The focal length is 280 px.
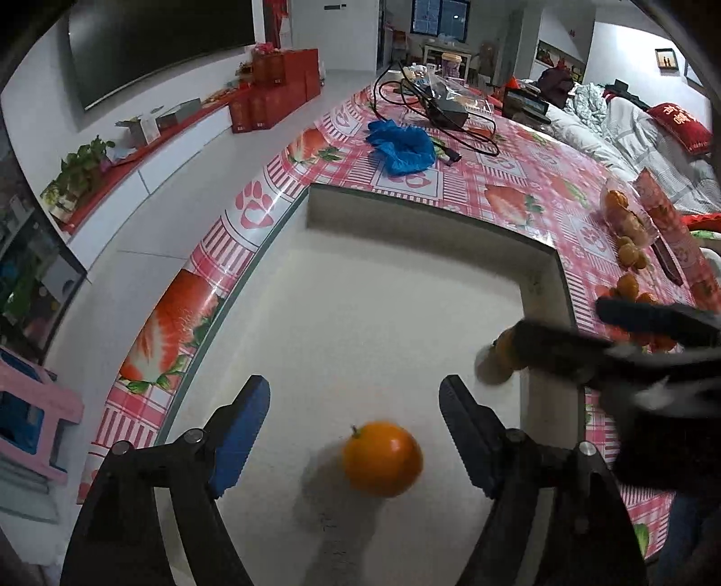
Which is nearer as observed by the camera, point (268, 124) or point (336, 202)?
point (336, 202)

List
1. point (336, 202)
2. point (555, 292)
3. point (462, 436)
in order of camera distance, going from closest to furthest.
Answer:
point (462, 436)
point (555, 292)
point (336, 202)

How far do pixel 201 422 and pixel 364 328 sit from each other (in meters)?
0.114

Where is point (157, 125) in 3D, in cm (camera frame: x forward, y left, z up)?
(112.0, 122.6, 113.3)

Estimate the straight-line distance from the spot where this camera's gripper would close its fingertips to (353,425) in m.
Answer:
0.028

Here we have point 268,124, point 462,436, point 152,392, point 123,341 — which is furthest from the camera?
point 268,124

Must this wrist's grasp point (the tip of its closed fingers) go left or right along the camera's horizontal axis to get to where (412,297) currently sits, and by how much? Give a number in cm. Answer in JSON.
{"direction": "right", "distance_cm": 4.0}

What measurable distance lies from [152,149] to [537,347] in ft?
5.588

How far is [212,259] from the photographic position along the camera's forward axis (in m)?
0.173

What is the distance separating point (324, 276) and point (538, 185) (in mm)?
331

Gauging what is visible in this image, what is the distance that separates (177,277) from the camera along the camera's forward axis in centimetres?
14.7

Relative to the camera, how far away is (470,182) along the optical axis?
0.278 meters

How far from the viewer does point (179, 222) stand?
3.442ft

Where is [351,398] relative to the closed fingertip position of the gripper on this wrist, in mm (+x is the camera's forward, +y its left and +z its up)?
(14, 1, -15)

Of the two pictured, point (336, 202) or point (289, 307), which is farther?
point (336, 202)

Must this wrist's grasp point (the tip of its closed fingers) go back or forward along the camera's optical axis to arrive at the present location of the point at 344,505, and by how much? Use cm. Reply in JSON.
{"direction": "back", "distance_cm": 1.9}

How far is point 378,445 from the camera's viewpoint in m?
0.099

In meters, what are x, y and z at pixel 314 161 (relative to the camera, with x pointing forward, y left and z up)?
(0.275, 0.043, 0.162)

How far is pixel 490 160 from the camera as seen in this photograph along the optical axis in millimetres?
320

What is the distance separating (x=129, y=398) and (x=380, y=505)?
0.485ft

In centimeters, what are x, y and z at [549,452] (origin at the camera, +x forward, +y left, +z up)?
(6.0, -6.0, -4.5)

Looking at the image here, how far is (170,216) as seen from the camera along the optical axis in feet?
3.515

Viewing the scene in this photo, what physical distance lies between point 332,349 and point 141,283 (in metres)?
1.092

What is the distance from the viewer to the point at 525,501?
0.045 metres

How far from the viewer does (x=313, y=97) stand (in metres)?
2.144

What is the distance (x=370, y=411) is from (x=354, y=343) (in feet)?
0.136

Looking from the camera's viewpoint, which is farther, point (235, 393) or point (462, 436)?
point (235, 393)
